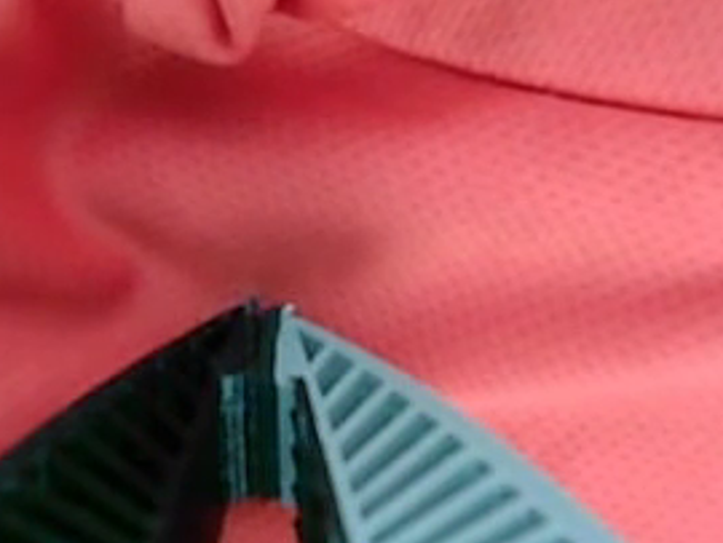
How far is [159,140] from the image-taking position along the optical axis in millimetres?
127

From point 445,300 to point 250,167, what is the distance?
0.081ft

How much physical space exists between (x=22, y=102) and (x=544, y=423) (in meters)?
0.065

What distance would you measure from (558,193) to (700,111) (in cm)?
1.7

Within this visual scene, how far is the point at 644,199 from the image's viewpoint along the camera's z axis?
0.123m

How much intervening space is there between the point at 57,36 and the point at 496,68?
0.046m

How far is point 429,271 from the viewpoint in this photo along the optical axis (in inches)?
4.89

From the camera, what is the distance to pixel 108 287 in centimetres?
13.1

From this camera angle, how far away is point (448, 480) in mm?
101

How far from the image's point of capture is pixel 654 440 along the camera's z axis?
13.2cm

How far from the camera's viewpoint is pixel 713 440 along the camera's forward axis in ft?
0.435

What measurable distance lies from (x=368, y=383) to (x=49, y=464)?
0.096ft

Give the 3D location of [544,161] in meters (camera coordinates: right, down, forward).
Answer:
(0.019, -0.011, 0.123)

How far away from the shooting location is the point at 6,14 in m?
0.121

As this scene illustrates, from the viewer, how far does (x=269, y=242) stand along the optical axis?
12.7 centimetres

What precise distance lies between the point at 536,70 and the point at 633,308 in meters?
0.026

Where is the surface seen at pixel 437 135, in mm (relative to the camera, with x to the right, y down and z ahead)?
(8, -14, 124)

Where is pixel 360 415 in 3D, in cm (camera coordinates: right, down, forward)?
(0.0, 1.3, 10.8)
